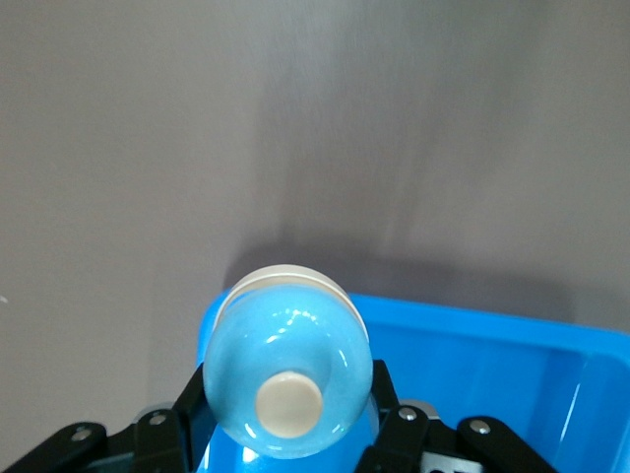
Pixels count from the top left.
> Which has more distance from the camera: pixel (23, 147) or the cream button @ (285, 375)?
Pixel (23, 147).
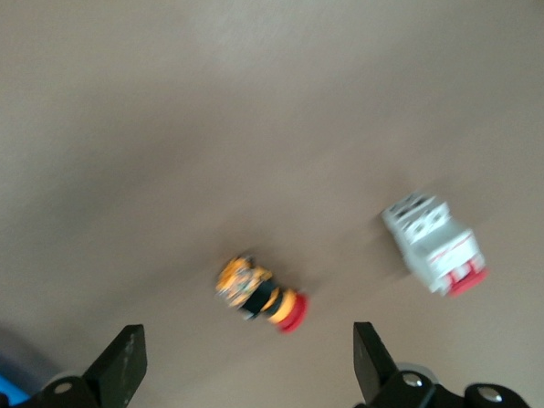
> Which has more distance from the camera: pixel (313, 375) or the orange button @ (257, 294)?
Pixel (313, 375).
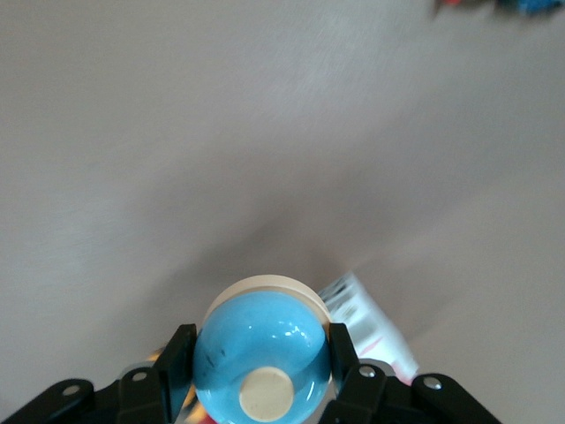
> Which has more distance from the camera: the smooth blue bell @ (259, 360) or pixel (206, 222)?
Pixel (206, 222).
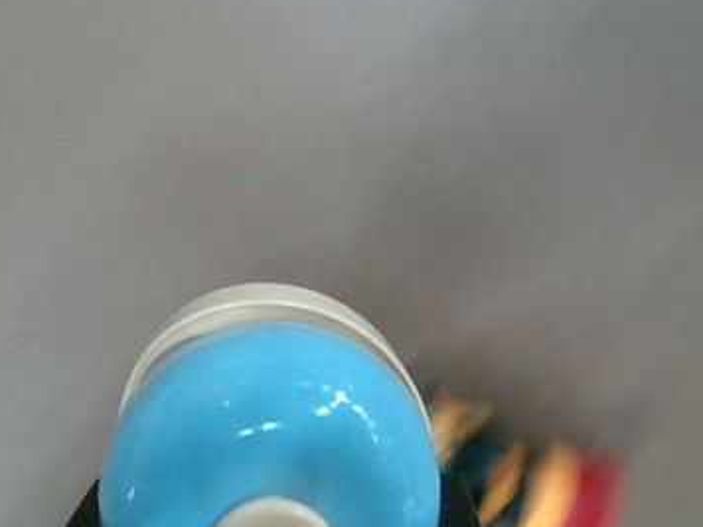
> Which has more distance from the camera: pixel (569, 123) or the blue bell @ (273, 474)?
Pixel (569, 123).
